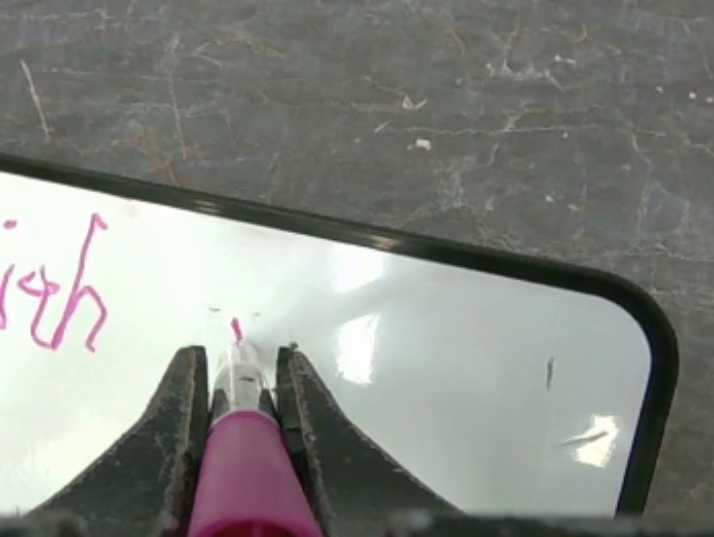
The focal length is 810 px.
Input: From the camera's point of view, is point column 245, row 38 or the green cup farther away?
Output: No green cup in this image.
Input: Measure point column 233, row 492 to the magenta marker at column 245, row 529, straight line. (Unit: cm)
Output: 0.8
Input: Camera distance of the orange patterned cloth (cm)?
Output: Not in this picture.
Input: Give a pixel on a short pink stroke, and its distance along the optical axis in cm.
Output: column 237, row 330, 22.8 centimeters
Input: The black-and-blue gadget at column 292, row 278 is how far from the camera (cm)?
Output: Black-and-blue gadget not found.
